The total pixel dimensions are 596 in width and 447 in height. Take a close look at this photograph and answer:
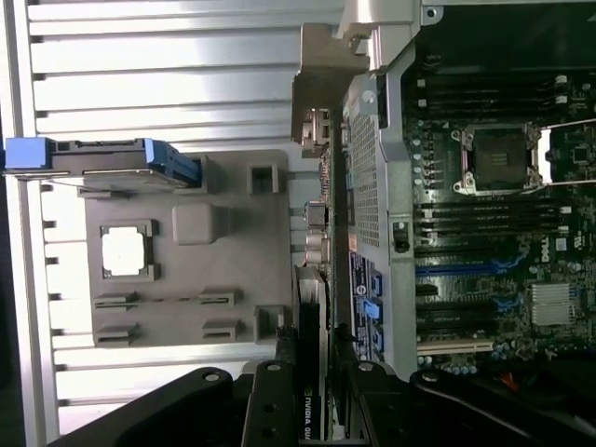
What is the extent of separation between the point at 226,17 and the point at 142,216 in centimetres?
23.6

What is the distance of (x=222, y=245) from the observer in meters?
0.400

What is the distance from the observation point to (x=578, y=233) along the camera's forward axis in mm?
395

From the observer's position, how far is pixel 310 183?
40.6 cm

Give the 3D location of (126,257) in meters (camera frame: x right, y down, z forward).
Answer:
(-0.178, 0.031, 0.380)

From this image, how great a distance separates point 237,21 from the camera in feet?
1.308

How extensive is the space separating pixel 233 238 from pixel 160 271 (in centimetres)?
8.7

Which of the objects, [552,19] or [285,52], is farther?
[285,52]

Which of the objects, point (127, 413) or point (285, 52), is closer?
point (127, 413)

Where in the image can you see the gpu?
(311, 307)

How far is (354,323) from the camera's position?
15.49 inches

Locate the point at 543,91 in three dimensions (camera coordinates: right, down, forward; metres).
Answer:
(0.261, -0.144, 0.384)

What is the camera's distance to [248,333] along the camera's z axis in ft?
1.297

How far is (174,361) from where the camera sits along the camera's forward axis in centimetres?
40.8

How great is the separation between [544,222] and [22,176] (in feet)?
1.573

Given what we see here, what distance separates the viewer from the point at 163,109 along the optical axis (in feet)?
1.312

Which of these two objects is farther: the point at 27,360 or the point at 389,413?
the point at 27,360

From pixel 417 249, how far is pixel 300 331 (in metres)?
0.280
